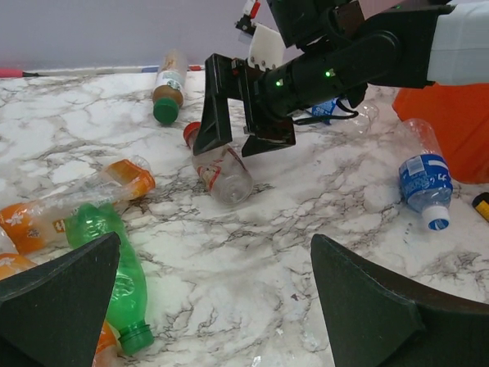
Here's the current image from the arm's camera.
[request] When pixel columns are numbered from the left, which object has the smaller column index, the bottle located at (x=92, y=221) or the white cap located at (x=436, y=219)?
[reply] The bottle.
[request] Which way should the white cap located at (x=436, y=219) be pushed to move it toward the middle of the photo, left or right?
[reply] Left.
